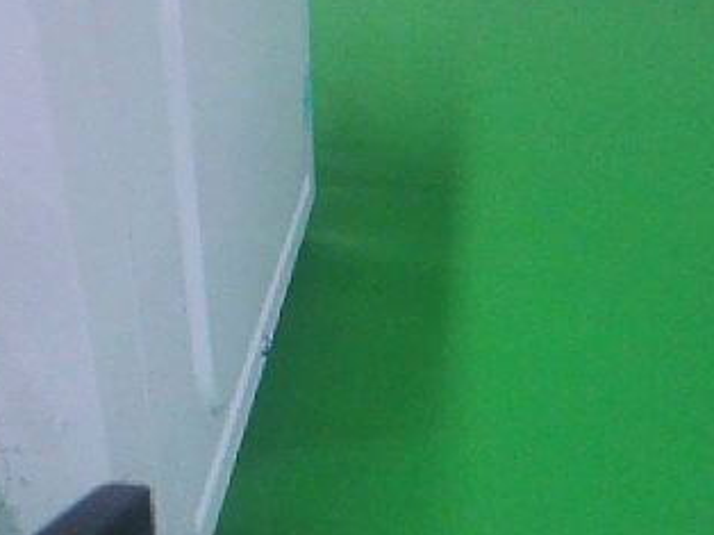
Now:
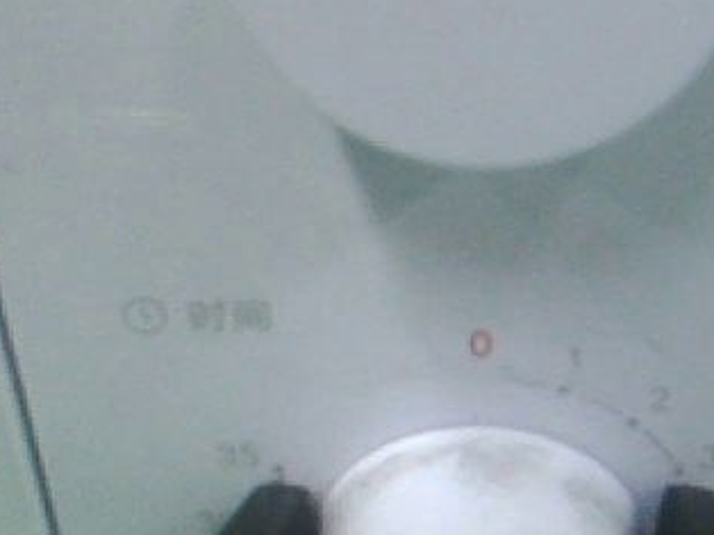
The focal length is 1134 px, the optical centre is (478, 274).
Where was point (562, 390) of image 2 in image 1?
out of view
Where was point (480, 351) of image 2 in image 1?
out of view
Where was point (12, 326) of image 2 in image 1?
out of view
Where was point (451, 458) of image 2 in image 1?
out of view
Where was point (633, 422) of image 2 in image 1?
out of view
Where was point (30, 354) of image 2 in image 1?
out of view
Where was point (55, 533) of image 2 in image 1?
out of view
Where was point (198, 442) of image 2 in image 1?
out of view
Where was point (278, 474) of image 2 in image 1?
out of view
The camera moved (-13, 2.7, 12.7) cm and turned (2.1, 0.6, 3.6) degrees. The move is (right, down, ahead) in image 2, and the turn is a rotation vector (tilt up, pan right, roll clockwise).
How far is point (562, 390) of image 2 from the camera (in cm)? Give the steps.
In image 1: out of view, so can't triangulate
Estimated depth ≈ 11.5 cm
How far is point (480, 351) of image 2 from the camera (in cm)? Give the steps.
In image 1: out of view, so can't triangulate
Estimated depth ≈ 11.3 cm
